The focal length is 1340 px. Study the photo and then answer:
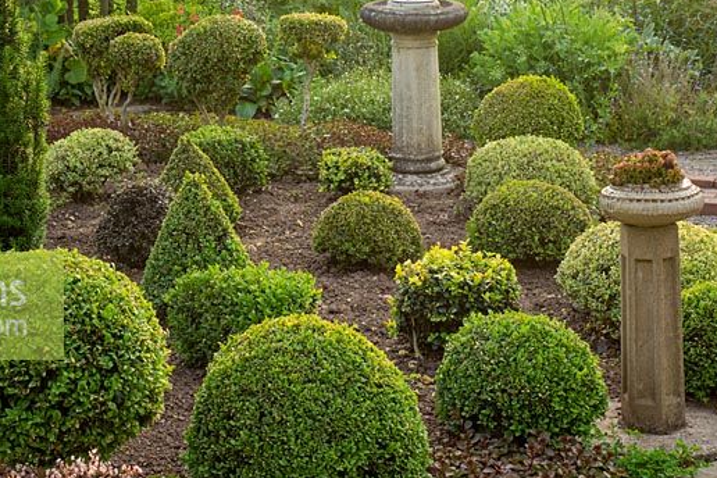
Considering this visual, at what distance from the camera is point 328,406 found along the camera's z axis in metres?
4.24

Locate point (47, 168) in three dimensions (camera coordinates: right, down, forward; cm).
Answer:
(-186, -42, 797)

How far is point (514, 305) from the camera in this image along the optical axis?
5.93 meters

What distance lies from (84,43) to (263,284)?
4.18 m

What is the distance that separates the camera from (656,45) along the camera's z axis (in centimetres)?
1039

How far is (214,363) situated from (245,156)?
3738 mm

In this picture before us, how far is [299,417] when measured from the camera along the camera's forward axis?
4211 millimetres

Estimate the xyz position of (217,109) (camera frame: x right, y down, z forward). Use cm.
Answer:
(-94, -87, 896)

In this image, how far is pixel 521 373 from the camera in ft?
15.8

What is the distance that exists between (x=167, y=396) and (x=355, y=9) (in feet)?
23.5

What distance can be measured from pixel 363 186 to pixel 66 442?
4176mm

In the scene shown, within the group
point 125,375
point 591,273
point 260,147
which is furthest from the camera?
point 260,147

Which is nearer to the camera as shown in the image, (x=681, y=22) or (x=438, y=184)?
(x=438, y=184)

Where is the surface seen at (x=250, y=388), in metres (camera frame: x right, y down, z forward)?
(-0.34, 0.48, 4.27)

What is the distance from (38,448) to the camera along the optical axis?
4096 mm

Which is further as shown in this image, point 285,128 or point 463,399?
point 285,128

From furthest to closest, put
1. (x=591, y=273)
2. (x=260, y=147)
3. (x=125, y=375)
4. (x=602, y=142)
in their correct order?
(x=602, y=142), (x=260, y=147), (x=591, y=273), (x=125, y=375)

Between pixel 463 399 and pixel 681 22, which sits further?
pixel 681 22

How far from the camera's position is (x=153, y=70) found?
922cm

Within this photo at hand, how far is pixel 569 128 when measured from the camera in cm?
858

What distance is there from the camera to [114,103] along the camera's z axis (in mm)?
10608

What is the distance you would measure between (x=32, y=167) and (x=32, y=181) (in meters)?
0.06

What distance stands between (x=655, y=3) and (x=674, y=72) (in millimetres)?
1235
